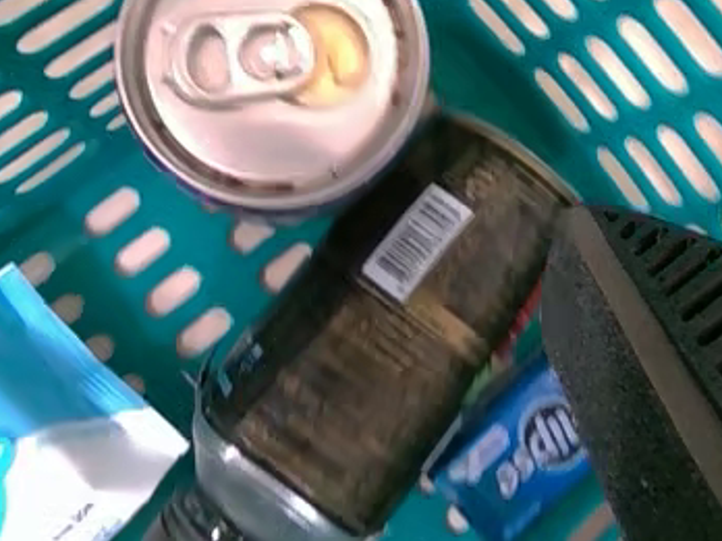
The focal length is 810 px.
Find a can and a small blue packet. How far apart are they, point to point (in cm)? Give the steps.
Can: at (270, 42), depth ≈ 14.2 cm
Small blue packet: at (513, 457), depth ≈ 26.7 cm
Offset across the image ≈ 14.0 cm
Depth offset = 26.7 - 14.2 = 12.5 cm
Straight-line distance = sqrt(offset across the image^2 + depth offset^2) = sqrt(14.0^2 + 12.5^2) = 18.8 cm
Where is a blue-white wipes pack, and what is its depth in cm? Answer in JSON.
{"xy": [40, 452], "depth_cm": 23.1}
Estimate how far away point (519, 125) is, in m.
0.296
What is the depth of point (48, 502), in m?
0.228
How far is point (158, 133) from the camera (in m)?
0.141
